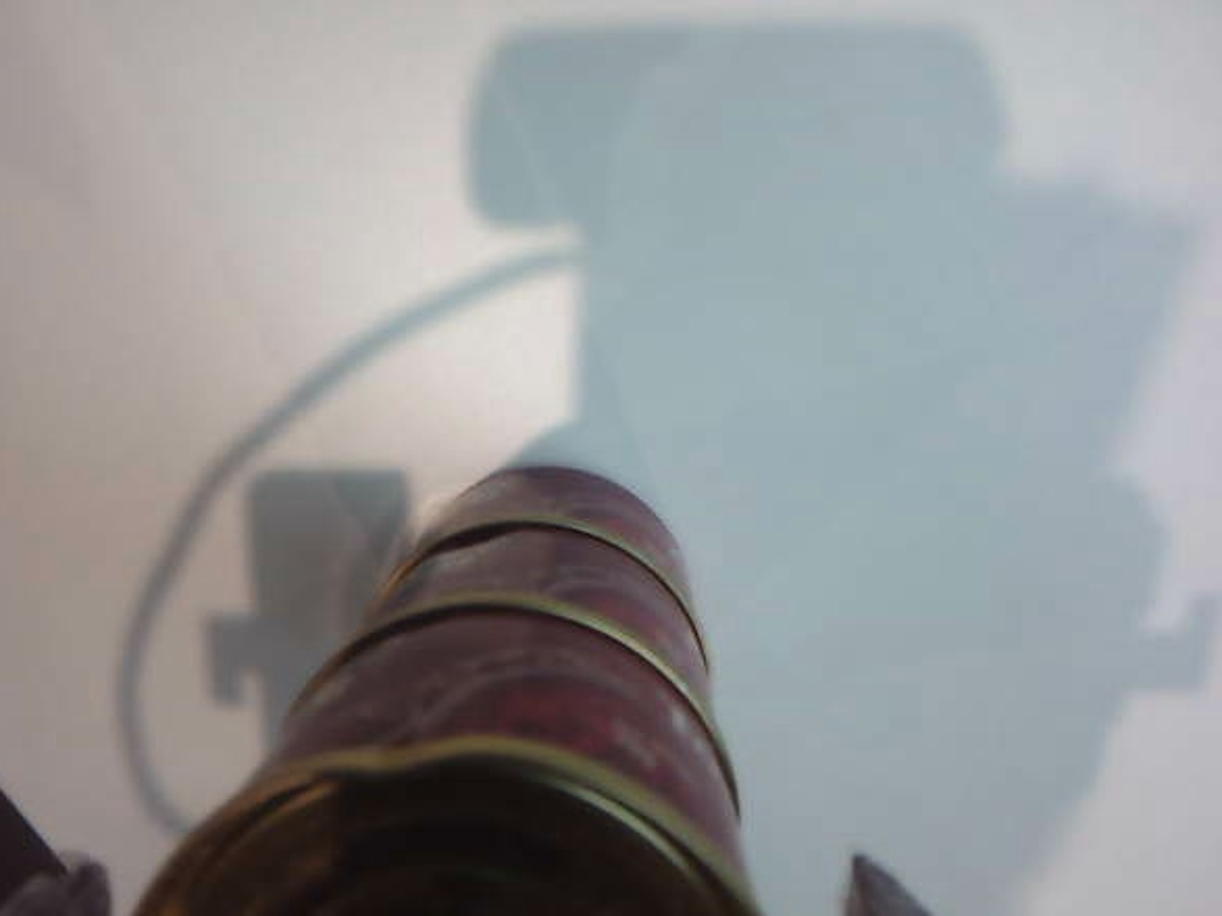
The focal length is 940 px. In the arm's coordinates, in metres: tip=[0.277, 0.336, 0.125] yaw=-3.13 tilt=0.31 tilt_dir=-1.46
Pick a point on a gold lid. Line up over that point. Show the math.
Gold lid: at (450, 896)
Spot straight below the gripper: (542, 586)
Offset right in the image ~ 0.000 m
Offset up in the image ~ 0.011 m (measured parallel to the ground, though from here the point appears below the landing spot)
Image right, in the arm's axes = (cos(yaw), sin(yaw)) = (cos(-3.13), sin(-3.13)) = (-1.000, -0.012)
Image up, in the arm's axes = (-sin(yaw), cos(yaw)) = (0.012, -1.000)
Move = offset right * image right + offset up * image up = 0.000 * (-1.000, -0.012) + 0.011 * (0.012, -1.000) = (0.000, -0.011) m
Goal = tip + move = (0.277, 0.336) + (0.000, -0.011) = (0.277, 0.325) m
Distance to move = sqrt(0.000**2 + (-0.011)**2) = 0.011 m
Lined up already (within 0.02 m)? 0.011 < 0.02, so yes
